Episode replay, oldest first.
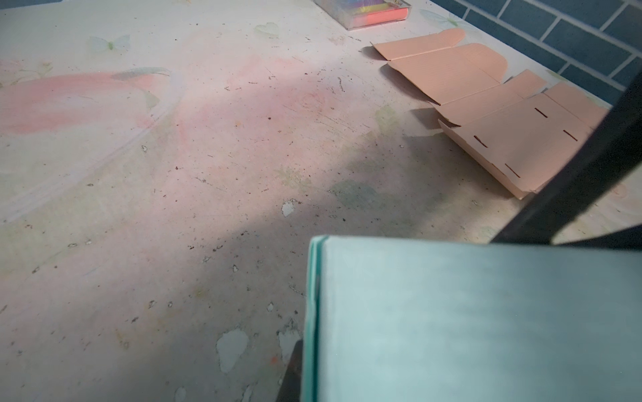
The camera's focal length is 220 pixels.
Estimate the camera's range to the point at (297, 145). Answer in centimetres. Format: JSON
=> {"estimate_cm": 22.6}
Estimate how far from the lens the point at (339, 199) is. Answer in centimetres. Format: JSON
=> {"estimate_cm": 20.2}
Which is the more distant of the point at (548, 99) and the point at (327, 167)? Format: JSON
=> {"estimate": "point at (548, 99)"}
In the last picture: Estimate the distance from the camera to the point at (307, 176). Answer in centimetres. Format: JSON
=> {"estimate_cm": 21.0}
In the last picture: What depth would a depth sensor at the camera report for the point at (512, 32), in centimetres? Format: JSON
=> {"estimate_cm": 46.5}
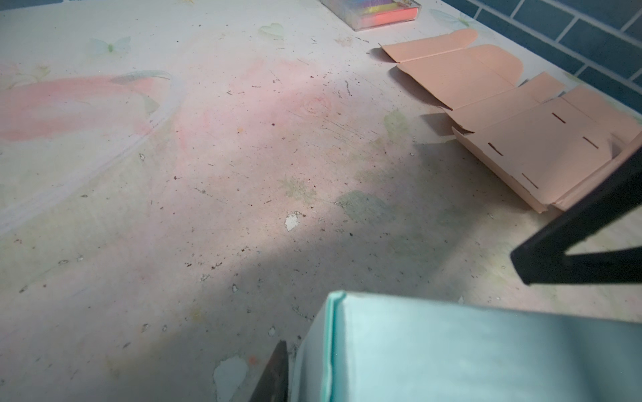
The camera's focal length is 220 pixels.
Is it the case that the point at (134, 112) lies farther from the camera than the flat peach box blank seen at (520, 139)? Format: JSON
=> {"estimate": false}
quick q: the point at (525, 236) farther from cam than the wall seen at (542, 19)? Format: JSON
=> {"estimate": false}
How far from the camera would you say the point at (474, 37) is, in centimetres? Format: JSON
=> {"estimate_cm": 36.8}
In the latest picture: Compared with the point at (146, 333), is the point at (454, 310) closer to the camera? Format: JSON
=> {"estimate": true}
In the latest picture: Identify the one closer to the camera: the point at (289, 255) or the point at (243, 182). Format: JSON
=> {"estimate": "point at (289, 255)"}
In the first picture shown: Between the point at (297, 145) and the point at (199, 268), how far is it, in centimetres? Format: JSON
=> {"estimate_cm": 13.7}
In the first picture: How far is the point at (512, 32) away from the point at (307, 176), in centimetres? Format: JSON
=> {"estimate_cm": 58.6}
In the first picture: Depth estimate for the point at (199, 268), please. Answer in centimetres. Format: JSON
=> {"estimate_cm": 15.9}
